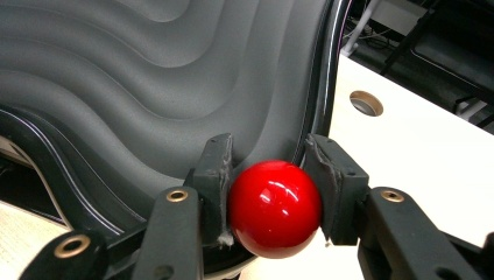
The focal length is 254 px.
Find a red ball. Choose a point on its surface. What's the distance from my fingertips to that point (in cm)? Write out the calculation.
Where the fingertips would meet: pixel (266, 154), depth: about 11.2 cm
Red ball: pixel (274, 206), depth: about 8.1 cm
Forward = object depth - fingertip depth = 8.1 - 11.2 = -3.1 cm
Right of the fingertips: about 0.0 cm
Down from the fingertips: about 1.5 cm
Straight-line distance = sqrt(forward^2 + right^2 + down^2) = sqrt((-3.1)^2 + 0.0^2 + 1.5^2) = 3.4 cm
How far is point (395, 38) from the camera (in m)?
1.600
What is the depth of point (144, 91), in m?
0.178
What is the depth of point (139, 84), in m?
0.179
